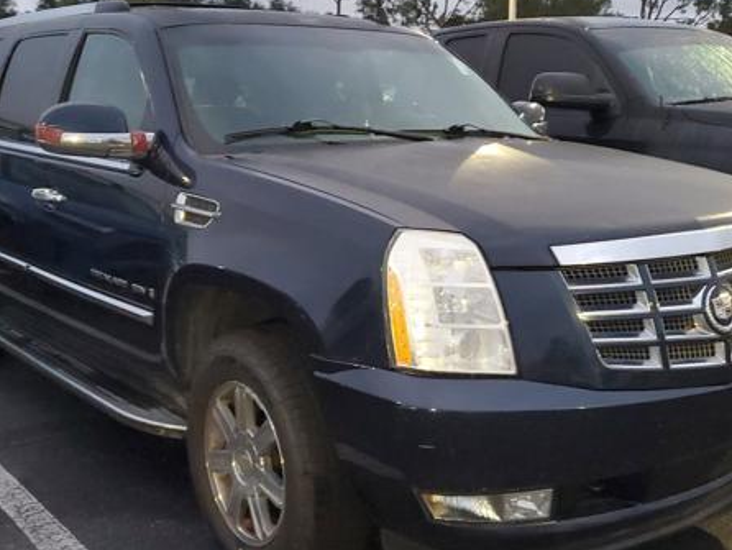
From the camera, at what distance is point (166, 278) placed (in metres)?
3.25

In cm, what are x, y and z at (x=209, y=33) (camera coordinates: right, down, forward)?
(-61, -94, 379)

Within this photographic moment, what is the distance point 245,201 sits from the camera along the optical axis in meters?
2.97

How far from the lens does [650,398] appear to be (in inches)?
97.8

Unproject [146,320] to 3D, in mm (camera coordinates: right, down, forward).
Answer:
(-777, 163, 3427)

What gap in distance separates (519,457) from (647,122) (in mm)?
3654

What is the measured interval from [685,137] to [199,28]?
2.88 m

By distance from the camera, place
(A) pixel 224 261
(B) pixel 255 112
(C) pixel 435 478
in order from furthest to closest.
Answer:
(B) pixel 255 112, (A) pixel 224 261, (C) pixel 435 478

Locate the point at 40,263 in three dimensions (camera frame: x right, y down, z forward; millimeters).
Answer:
(-1415, -50, 4201)

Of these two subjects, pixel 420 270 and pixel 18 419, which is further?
pixel 18 419

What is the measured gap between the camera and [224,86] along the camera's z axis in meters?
3.61

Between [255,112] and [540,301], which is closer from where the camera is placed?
[540,301]

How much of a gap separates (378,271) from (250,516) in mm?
1070

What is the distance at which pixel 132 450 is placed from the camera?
4.26 metres

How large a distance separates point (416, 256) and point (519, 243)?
0.88 feet

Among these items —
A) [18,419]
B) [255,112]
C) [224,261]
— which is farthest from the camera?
[18,419]

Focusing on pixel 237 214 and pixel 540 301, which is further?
pixel 237 214

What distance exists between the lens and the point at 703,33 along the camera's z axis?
6527 millimetres

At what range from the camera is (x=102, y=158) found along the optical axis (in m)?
3.68

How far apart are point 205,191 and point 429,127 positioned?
1.13 meters

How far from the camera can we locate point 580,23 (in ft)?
20.3

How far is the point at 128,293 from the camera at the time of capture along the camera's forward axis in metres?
3.51

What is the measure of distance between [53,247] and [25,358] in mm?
599
